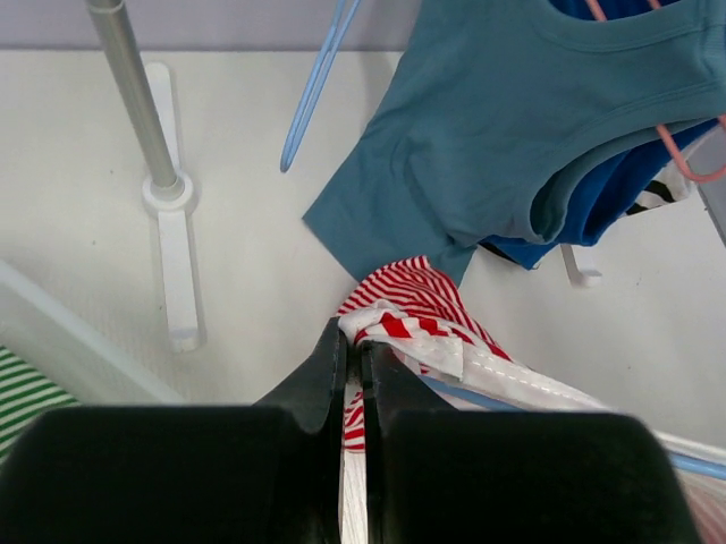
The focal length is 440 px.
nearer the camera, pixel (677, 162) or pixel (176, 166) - pixel (677, 162)
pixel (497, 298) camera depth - 55.3 cm
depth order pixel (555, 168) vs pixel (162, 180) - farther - pixel (162, 180)
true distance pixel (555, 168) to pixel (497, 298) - 22.0 cm
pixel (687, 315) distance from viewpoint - 60.1 cm
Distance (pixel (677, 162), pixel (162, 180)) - 45.9 cm
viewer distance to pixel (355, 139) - 60.0 cm
